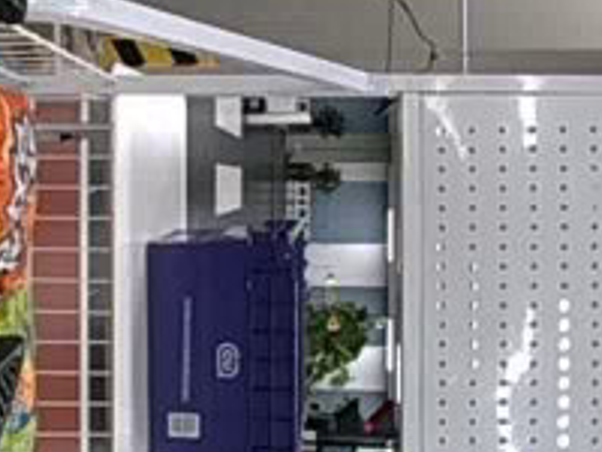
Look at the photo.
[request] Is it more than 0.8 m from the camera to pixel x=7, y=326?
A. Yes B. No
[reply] B
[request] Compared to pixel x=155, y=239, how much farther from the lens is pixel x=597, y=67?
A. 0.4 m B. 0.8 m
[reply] B
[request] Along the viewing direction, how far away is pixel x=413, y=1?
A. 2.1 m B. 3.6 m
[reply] A
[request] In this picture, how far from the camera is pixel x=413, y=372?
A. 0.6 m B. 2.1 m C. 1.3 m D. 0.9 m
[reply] A
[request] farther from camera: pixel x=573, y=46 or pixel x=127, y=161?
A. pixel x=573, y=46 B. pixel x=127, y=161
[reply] A
